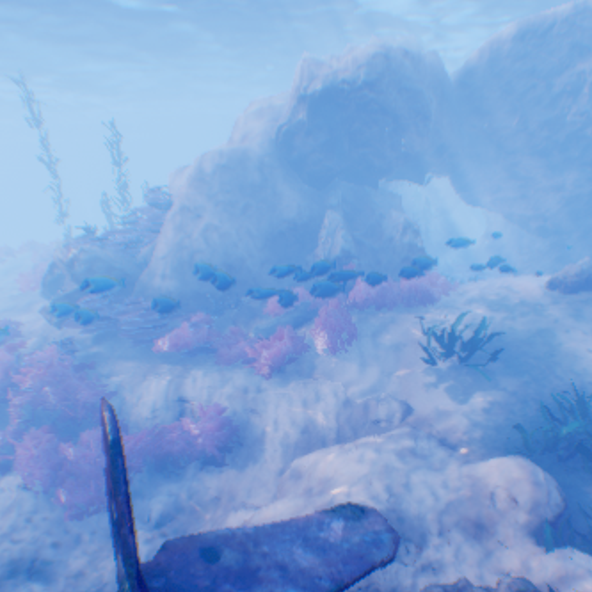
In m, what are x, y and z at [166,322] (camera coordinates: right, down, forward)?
(-3.39, 0.84, 15.53)

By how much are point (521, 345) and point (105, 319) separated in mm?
10550

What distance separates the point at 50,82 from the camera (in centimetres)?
4621

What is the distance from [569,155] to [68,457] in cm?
1815

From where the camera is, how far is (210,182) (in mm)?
18262

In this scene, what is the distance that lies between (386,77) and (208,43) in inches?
853

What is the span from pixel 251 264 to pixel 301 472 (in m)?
8.33

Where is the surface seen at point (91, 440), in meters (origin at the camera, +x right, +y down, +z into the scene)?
(-4.49, 3.26, 12.63)

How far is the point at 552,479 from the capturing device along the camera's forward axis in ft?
27.2

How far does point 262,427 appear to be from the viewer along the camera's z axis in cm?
1214

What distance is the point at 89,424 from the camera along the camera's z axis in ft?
44.8

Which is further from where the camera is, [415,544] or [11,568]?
[11,568]

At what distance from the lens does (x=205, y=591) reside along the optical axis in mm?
4841

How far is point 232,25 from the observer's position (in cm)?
3267

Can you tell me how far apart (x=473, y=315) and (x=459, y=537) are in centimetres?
699

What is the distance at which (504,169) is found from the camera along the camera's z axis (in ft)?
70.8

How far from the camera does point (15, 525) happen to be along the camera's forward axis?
37.3ft

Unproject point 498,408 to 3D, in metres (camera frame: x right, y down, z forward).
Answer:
(3.98, 2.22, 10.64)

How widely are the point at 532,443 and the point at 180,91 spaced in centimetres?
5144

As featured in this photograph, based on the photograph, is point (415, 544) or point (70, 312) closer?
point (415, 544)

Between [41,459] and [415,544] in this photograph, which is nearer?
[415,544]

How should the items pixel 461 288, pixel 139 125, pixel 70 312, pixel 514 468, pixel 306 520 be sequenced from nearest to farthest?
pixel 306 520, pixel 514 468, pixel 70 312, pixel 461 288, pixel 139 125

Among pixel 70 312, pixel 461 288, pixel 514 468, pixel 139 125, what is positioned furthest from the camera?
pixel 139 125
